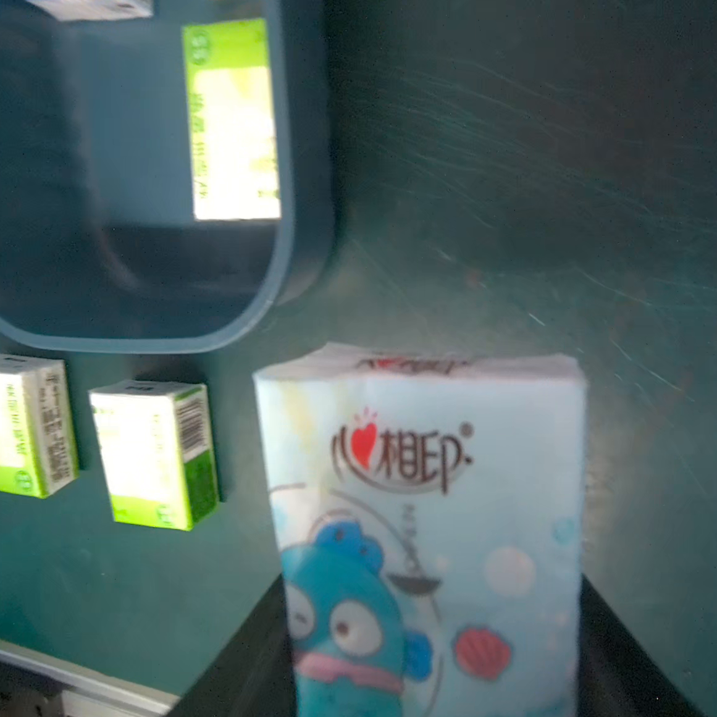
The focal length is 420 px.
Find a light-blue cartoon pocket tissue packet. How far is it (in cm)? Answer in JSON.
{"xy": [427, 456], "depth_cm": 6.2}
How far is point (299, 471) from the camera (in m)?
0.065
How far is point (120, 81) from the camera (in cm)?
20.9
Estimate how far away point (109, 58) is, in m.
0.208
